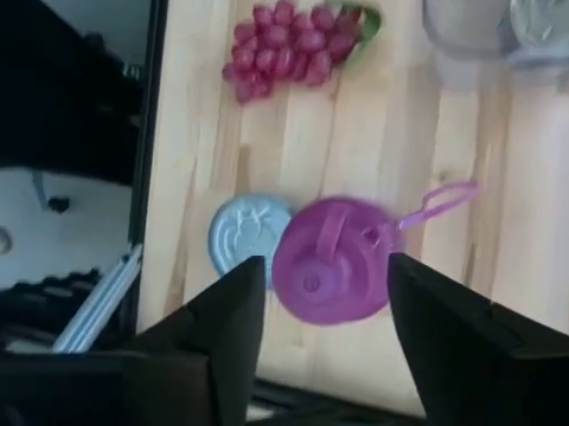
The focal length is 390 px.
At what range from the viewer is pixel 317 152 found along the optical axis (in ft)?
1.151

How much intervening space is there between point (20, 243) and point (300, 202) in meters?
1.564

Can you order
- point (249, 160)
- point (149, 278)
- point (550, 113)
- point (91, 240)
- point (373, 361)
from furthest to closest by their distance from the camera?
point (91, 240)
point (149, 278)
point (249, 160)
point (373, 361)
point (550, 113)

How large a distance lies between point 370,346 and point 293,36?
0.898ft

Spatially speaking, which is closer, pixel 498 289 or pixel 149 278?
pixel 498 289

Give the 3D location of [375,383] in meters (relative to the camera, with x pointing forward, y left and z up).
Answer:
(0.338, -0.081, -0.151)

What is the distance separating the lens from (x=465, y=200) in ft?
1.028

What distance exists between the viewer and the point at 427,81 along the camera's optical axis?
321 millimetres

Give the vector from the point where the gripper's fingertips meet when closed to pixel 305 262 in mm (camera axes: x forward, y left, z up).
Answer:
(53, 6, -3)

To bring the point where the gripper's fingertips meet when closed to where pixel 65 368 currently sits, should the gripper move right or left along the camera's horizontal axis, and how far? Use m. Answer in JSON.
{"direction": "left", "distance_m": 0.034}

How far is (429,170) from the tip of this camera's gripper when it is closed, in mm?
245

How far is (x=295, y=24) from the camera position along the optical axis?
311 millimetres

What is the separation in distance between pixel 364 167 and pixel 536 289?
170 millimetres

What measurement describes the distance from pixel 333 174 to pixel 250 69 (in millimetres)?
116

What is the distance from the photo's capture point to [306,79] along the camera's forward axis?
0.331m

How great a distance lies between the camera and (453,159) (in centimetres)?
31.6

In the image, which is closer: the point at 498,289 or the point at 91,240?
the point at 498,289

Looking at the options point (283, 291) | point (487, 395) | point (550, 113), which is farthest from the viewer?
point (550, 113)

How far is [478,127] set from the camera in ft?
1.016

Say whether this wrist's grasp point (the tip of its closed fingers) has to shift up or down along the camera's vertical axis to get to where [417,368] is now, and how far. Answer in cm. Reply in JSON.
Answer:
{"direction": "down", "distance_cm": 1.7}

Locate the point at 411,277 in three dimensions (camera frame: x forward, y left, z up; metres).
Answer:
(0.088, -0.030, -0.015)

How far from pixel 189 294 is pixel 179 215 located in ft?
0.260

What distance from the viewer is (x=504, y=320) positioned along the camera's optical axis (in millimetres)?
67

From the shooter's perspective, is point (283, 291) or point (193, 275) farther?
point (193, 275)

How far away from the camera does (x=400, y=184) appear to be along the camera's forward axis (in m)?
0.329

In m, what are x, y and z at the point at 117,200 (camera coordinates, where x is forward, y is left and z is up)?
(1.394, 0.593, 0.045)

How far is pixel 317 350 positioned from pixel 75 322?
22.2cm
